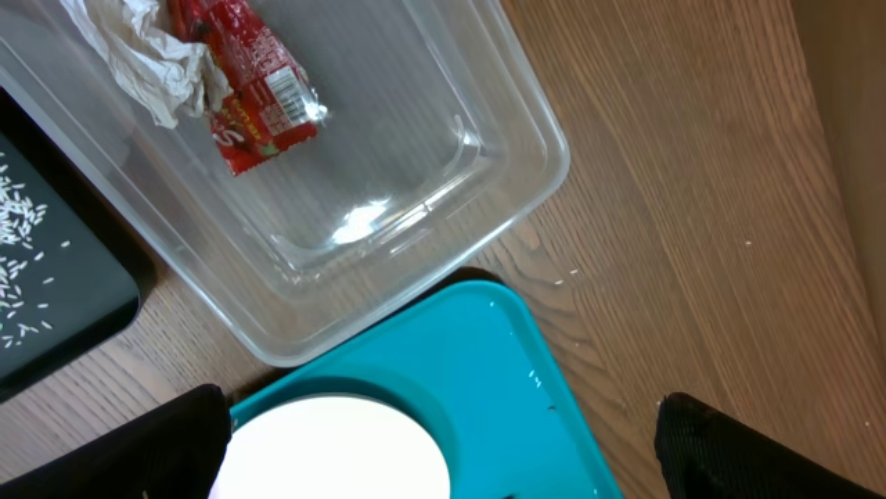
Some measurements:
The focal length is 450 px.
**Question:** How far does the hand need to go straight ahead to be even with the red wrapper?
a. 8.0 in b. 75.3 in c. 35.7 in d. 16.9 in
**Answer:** a.

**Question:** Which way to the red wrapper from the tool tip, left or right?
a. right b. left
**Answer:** b.

